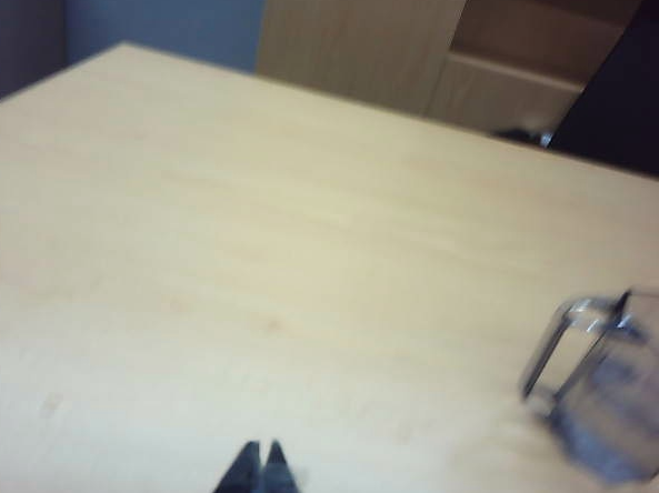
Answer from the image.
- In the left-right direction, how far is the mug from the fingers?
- Roughly 176 mm right.
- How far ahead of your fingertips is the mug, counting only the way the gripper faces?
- 151 mm from the fingertips.
